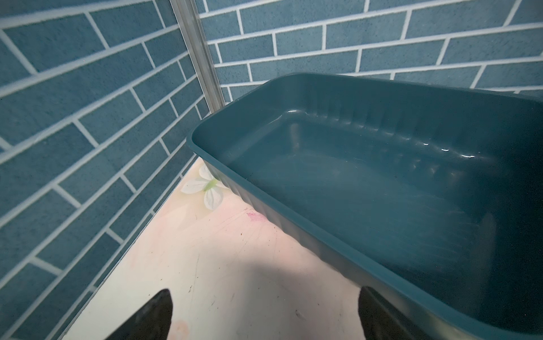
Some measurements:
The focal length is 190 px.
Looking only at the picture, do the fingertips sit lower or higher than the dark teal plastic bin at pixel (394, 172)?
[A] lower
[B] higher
A

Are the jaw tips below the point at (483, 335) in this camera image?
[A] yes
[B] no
B

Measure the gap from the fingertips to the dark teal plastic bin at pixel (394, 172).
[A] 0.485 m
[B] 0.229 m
B

